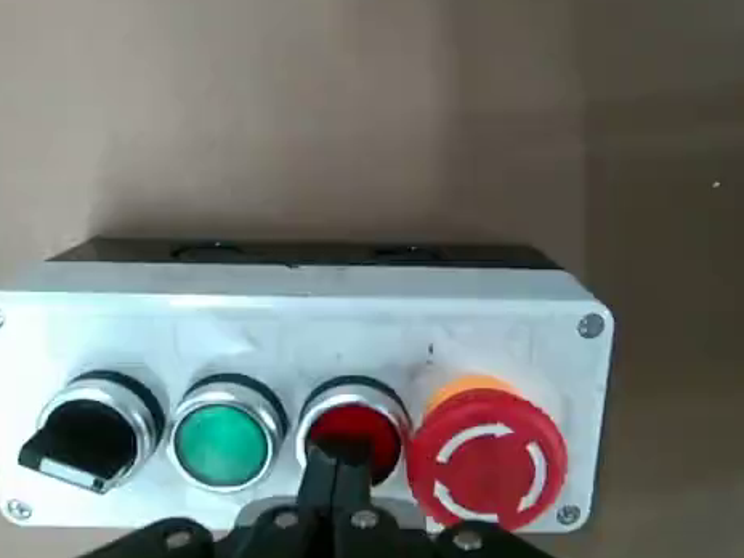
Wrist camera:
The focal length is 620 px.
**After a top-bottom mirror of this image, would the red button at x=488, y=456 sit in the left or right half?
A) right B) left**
A)

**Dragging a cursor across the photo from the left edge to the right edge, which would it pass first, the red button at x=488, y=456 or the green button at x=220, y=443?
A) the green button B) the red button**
A)

